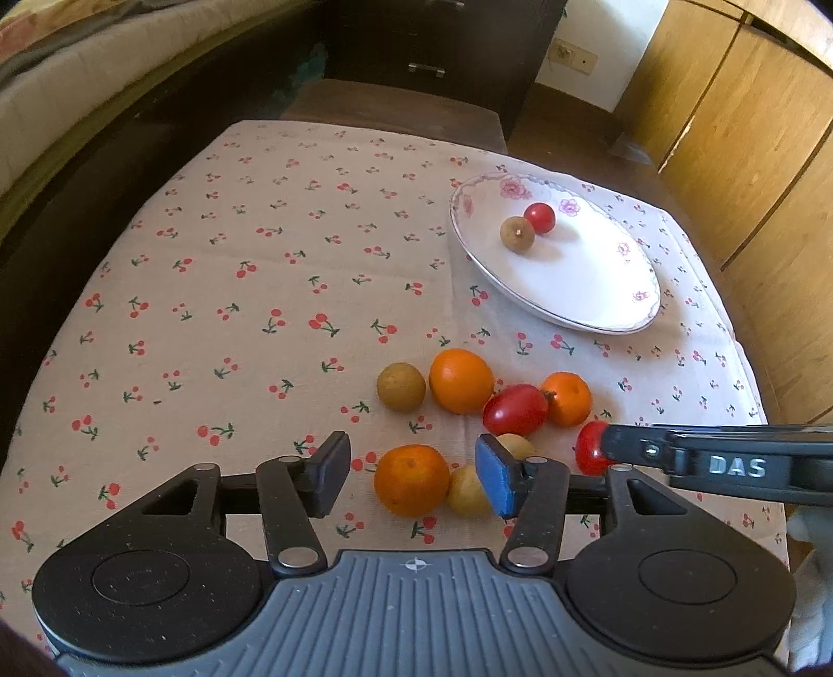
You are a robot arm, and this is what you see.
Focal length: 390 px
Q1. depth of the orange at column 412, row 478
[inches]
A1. The distance between the camera and the orange at column 412, row 478 comes out to 6.4 in.

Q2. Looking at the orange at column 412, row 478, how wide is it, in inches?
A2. Width-wise, the orange at column 412, row 478 comes in at 1.3 in.

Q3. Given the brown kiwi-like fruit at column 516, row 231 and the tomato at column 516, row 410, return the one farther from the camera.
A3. Measured from the camera, the farther of the brown kiwi-like fruit at column 516, row 231 and the tomato at column 516, row 410 is the brown kiwi-like fruit.

